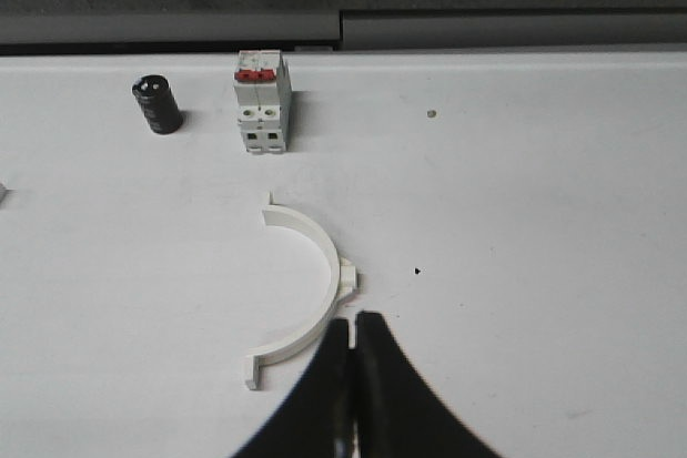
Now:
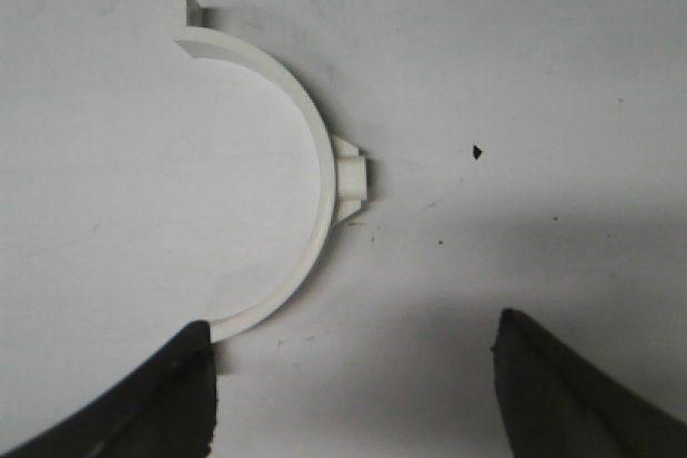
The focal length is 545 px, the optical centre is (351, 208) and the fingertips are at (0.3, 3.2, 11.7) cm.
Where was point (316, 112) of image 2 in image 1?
[332, 242]
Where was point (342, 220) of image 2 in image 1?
[341, 298]
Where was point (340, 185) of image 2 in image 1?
[341, 277]
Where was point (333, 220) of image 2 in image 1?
[336, 297]
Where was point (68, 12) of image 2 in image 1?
[203, 204]
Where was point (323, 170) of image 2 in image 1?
[333, 269]
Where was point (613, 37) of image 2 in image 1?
[487, 220]
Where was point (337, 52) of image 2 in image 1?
[343, 224]
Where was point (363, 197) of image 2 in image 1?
[354, 286]
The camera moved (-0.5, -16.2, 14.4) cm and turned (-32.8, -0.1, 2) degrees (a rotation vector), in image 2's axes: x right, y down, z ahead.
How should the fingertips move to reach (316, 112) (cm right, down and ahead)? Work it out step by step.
Match in image 1: (332, 242)
Lens distortion: small
Without the rotation = (332, 242) rotated by (32.8, 0.1, -2) degrees = (326, -96)
Disparity in y = -96 - 112 = -208 px
Pixels from centre = -96 - 208 = -304 px
Depth = (focal length * move down - pixels from centre * move ahead) / disparity = (545 * (-16.2) - (-304) * 14.4) / (-208) = (-8829 - (-4377.6)) / (-208) = -4451.4 / (-208) = 21.4 cm
Right of the camera = (x - centre x) * depth / focal length = (316 - 351) * 21.4 / 545 = -1.4 cm
Down from the camera = (y - centre y) * depth / focal length = (112 - 208) * 21.4 / 545 = -3.8 cm
From the fingertips = (right, down, depth) - fingertips = (-1.4, -3.8, 21.4) - (0.3, 3.2, 11.7) = (-1.7, -7.0, 9.7) cm
Between the fingers? no
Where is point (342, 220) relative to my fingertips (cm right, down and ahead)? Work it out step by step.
Match in image 1: (341, 298)
Lens distortion: small
Without the rotation = (341, 298) rotated by (32.8, 0.1, -2) degrees = (339, -28)
Disparity in y = -28 - 220 = -248 px
Pixels from centre = -28 - 208 = -236 px
Depth = (focal length * move down - pixels from centre * move ahead) / disparity = (545 * (-16.2) - (-236) * 14.4) / (-248) = (-8829 - (-3398.4)) / (-248) = -5430.6 / (-248) = 21.9 cm
Right of the camera = (x - centre x) * depth / focal length = (342 - 351) * 21.9 / 545 = -0.4 cm
Down from the camera = (y - centre y) * depth / focal length = (220 - 208) * 21.9 / 545 = 0.5 cm
From the fingertips = (right, down, depth) - fingertips = (-0.4, 0.5, 21.9) - (0.3, 3.2, 11.7) = (-0.7, -2.7, 10.2) cm
Between the fingers? no
